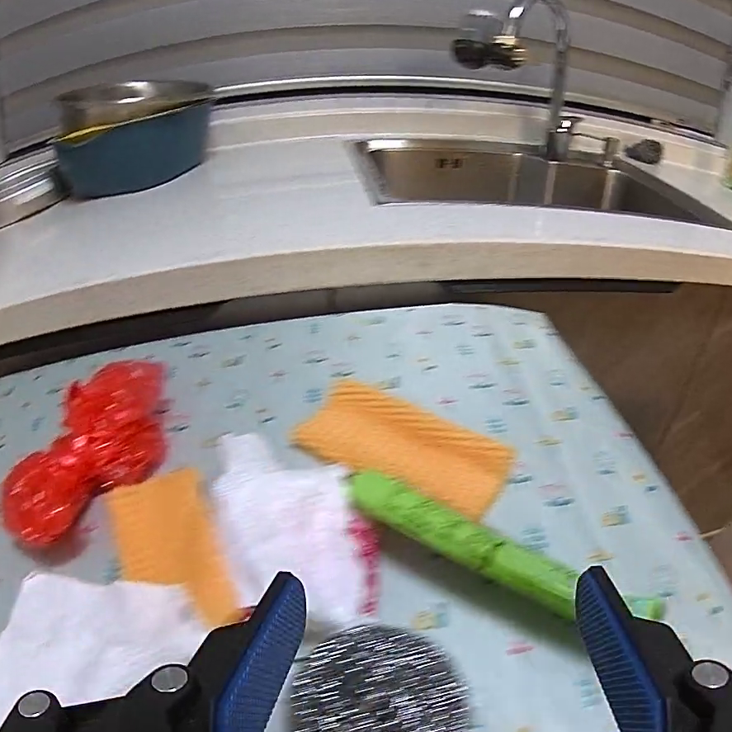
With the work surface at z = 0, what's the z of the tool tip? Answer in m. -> 0.124m
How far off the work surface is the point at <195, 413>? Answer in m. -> 0.000m
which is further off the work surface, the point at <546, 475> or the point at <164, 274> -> The point at <164, 274>
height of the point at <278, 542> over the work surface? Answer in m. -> 0.049m
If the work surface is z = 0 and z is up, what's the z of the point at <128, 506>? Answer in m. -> 0.015m
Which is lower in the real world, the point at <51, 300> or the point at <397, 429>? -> The point at <397, 429>
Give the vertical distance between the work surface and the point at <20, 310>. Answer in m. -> 0.063m
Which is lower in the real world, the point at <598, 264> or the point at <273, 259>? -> The point at <598, 264>
